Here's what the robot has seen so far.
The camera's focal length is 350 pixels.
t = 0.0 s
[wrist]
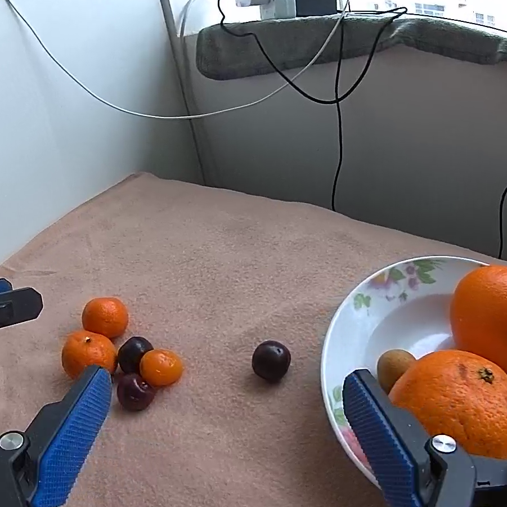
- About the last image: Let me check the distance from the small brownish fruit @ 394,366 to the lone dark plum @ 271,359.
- 7.4cm
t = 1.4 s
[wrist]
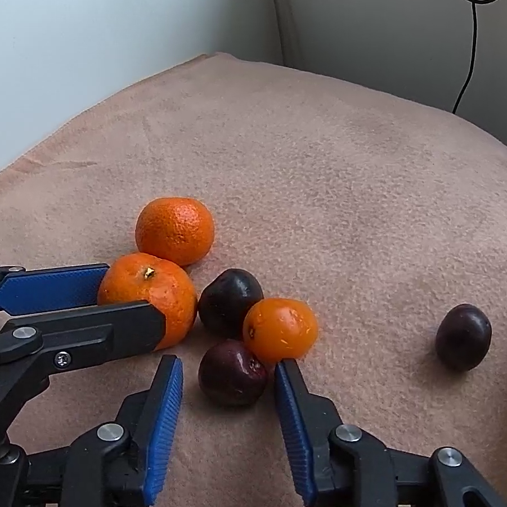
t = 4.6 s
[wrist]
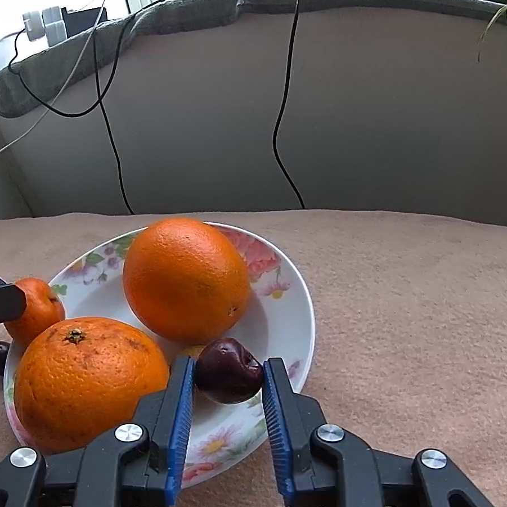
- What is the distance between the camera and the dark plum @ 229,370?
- 11.1cm
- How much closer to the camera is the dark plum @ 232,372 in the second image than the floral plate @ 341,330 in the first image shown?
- 8.3cm
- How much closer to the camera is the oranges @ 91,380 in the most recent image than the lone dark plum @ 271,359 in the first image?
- 8.6cm
